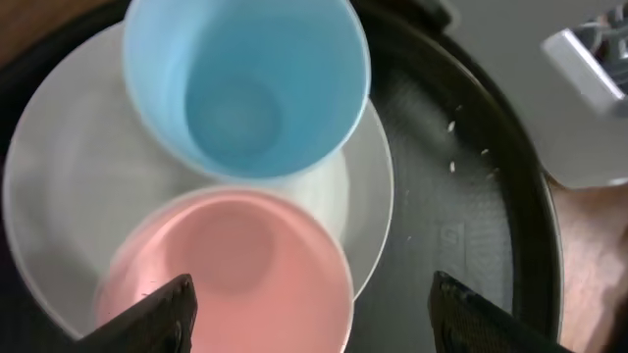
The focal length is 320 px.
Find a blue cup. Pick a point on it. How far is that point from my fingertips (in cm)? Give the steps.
Where the fingertips would meet: pixel (311, 289), depth: about 9.5 cm
Blue cup: pixel (217, 116), depth: about 17.5 cm
Forward = object depth - fingertip depth = 17.5 - 9.5 = 8.0 cm
Right of the fingertips: about -5.2 cm
Down from the fingertips: about -6.7 cm
Total distance = sqrt(forward^2 + right^2 + down^2) = sqrt(8.0^2 + (-5.2)^2 + (-6.7)^2) = 11.7 cm
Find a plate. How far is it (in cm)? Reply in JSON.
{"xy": [92, 176], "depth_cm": 16.2}
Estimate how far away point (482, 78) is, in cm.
20.5
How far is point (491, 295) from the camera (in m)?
0.225
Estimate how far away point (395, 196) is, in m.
0.209
